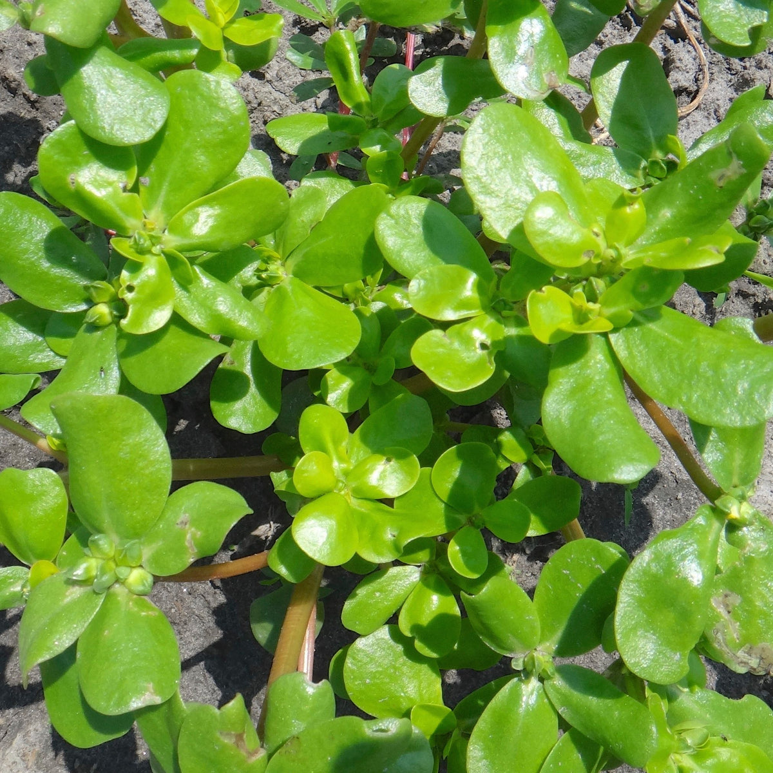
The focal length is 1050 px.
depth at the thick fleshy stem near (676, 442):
19 cm
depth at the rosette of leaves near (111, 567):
17 cm
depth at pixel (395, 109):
21 cm
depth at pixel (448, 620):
19 cm
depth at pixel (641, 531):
25 cm
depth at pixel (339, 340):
18 cm
